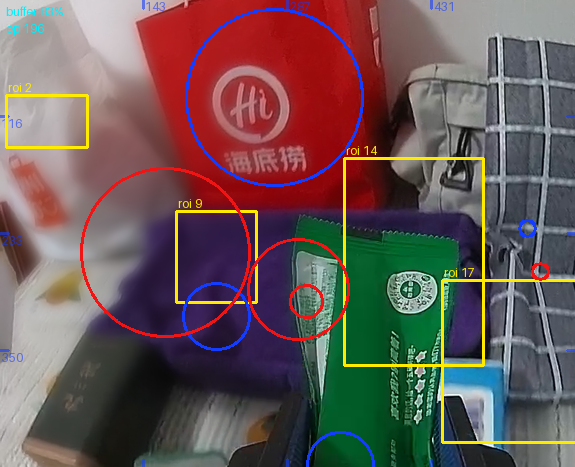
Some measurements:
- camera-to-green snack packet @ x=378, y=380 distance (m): 0.112
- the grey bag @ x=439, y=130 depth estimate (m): 0.444
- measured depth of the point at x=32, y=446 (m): 0.290
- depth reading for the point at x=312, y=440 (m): 0.103
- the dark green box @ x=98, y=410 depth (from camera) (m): 0.304
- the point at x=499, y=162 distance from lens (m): 0.355
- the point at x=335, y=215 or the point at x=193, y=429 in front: point at x=193, y=429
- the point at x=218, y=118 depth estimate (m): 0.493
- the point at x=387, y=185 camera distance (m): 0.517
